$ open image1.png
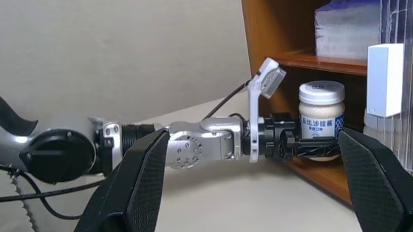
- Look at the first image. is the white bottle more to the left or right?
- right
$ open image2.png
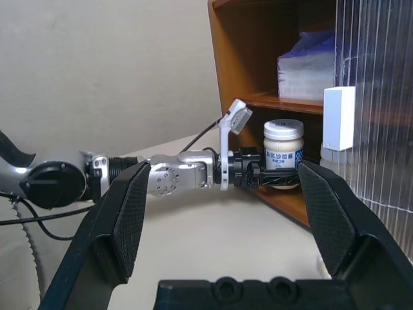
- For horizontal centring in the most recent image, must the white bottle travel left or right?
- left
